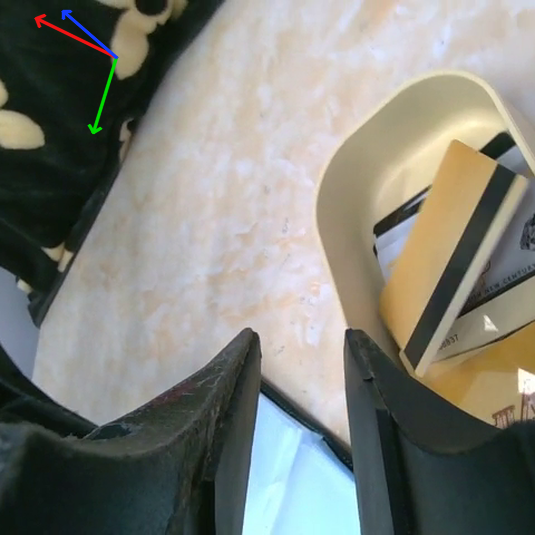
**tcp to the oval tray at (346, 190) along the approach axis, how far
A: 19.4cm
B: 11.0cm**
B

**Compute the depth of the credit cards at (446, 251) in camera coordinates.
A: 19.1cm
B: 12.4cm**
A

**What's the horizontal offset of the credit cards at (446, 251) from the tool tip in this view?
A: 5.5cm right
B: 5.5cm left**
A

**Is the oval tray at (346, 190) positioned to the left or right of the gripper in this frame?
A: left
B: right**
B

